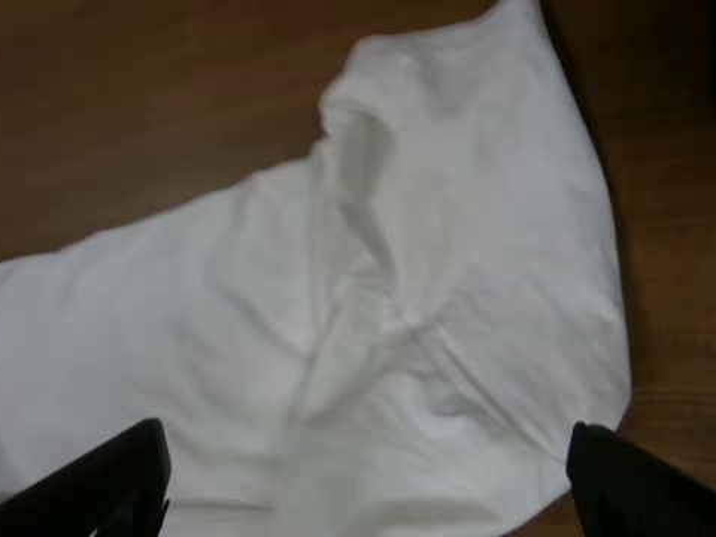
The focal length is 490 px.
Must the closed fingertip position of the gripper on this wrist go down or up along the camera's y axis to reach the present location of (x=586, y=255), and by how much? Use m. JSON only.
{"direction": "up", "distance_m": 0.040}

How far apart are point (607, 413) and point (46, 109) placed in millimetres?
429

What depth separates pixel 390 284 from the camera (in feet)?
0.830

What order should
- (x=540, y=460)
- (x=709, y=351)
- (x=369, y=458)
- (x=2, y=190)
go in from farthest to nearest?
(x=2, y=190), (x=369, y=458), (x=540, y=460), (x=709, y=351)

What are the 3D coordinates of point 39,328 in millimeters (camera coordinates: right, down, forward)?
(-228, 43, 356)

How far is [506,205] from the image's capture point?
0.765 feet

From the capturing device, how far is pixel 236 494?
0.907ft

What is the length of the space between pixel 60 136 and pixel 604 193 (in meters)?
0.374

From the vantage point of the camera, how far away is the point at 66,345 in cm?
34.3

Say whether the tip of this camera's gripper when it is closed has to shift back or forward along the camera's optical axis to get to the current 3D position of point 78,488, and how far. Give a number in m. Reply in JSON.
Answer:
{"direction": "back", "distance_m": 0.027}

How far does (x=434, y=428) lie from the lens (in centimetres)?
23.6

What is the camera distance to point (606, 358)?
0.209m

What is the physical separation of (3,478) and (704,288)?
452 mm

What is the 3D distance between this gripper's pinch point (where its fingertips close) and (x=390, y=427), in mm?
158

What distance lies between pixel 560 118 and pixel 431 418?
158 millimetres

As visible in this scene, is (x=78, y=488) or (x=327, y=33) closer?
(x=78, y=488)

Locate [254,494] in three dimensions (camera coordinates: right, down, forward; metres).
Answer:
(-0.057, 0.126, 0.272)

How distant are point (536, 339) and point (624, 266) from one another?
5.1 cm

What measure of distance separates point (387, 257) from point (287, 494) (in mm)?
140

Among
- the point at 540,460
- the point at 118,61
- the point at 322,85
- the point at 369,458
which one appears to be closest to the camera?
the point at 540,460

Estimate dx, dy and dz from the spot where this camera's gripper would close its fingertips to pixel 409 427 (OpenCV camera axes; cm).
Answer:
(2.2, 4.5, 14.6)

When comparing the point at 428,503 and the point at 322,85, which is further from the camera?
the point at 322,85

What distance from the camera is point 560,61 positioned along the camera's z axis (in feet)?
0.754

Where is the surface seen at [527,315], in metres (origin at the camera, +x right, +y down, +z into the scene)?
(0.080, 0.022, 0.224)

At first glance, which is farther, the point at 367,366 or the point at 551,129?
the point at 367,366

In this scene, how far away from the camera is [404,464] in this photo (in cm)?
24.0

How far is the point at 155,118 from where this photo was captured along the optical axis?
0.332m
